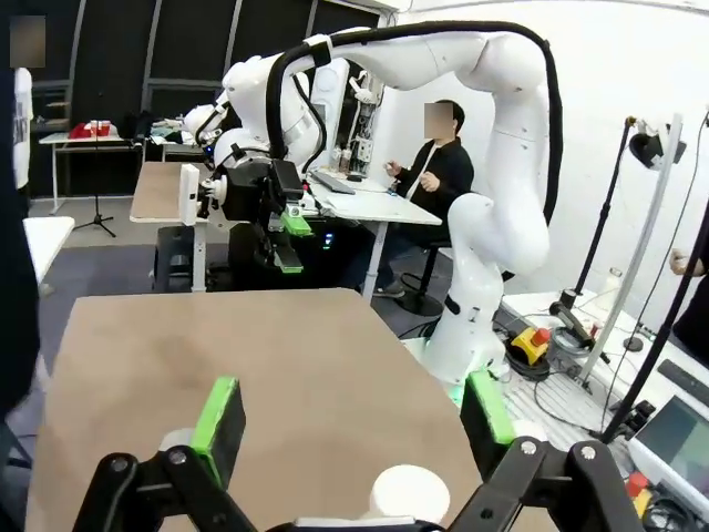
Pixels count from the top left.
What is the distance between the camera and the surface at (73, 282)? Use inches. Roughly 86.7 in.
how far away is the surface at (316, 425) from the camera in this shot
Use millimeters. Roughly 502 mm.
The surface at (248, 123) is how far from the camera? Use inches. Roughly 21.9 in.
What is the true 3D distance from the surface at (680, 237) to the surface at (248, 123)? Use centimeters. Roughly 248.4 cm.
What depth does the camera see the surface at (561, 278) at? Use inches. Roughly 105.9 in.
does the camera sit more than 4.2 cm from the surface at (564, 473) Yes.
